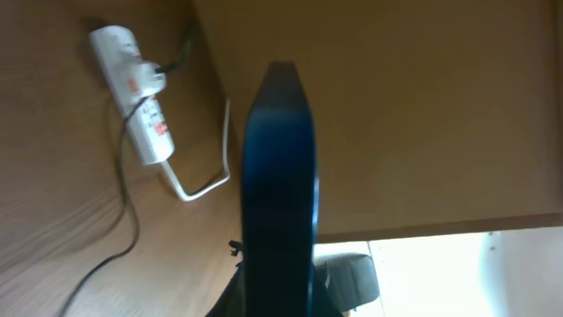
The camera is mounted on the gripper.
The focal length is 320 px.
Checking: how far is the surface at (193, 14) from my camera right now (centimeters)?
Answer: Somewhere near 77.9 cm.
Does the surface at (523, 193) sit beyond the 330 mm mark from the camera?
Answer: Yes.
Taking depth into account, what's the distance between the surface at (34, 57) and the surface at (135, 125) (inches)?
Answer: 5.9 in
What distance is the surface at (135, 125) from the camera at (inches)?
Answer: Looks like 18.6 in.
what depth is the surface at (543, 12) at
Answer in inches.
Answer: Its depth is about 25.6 in.
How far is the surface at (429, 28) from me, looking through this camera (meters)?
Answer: Maybe 0.704 m.
